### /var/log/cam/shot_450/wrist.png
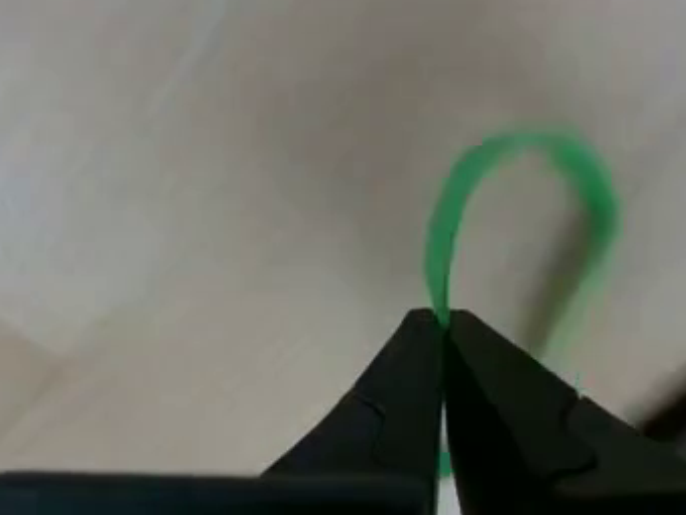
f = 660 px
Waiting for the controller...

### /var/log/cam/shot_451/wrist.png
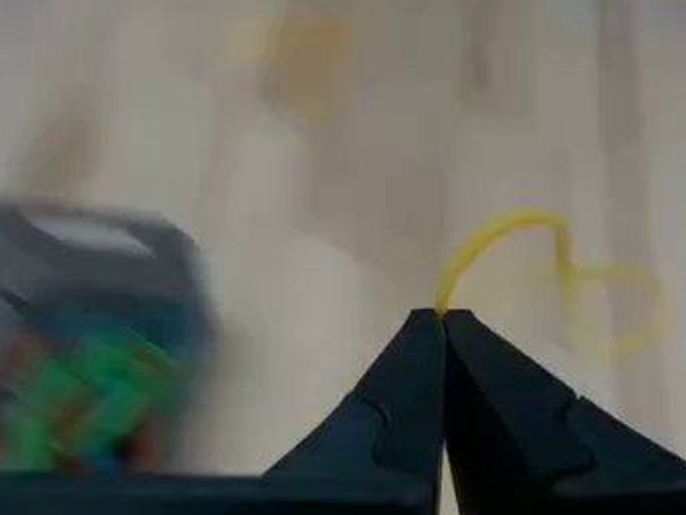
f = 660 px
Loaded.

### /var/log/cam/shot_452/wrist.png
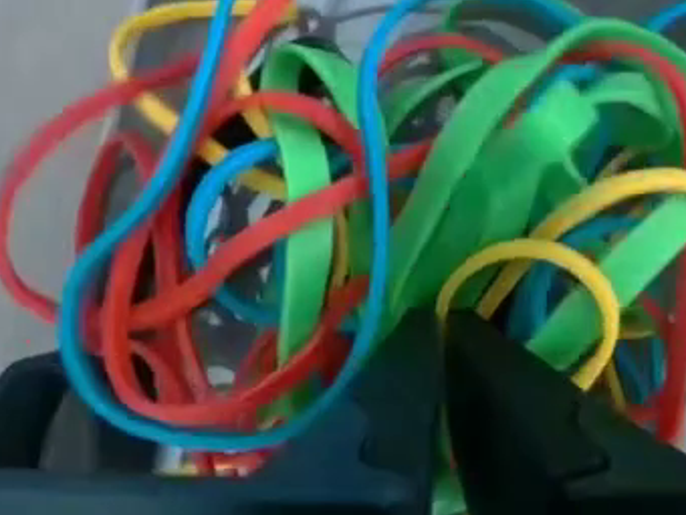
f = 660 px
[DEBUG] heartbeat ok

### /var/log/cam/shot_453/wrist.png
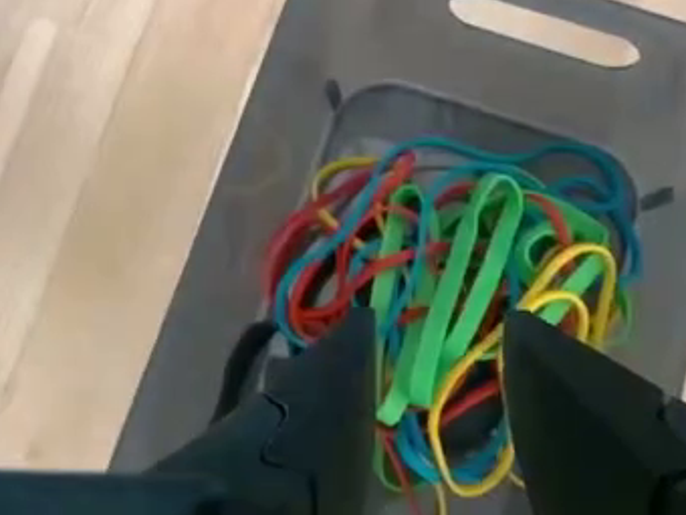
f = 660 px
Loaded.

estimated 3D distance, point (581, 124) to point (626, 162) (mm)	22
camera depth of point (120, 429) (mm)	242
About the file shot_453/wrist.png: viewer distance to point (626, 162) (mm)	241
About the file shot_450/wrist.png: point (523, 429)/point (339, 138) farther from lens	point (339, 138)
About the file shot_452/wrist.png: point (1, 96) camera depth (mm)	130
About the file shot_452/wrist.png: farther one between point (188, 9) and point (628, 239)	point (188, 9)
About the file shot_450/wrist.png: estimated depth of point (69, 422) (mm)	133
